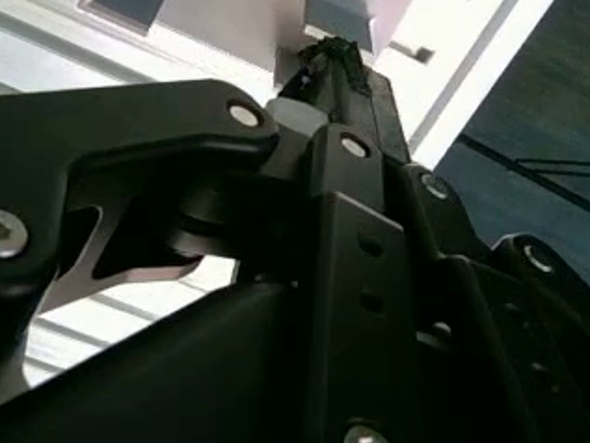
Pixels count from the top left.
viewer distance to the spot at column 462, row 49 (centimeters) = 36.7
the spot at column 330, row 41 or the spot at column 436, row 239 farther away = spot at column 330, row 41
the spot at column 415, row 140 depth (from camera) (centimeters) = 40.3
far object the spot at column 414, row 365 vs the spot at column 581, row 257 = spot at column 581, row 257
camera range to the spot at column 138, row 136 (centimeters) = 9.7
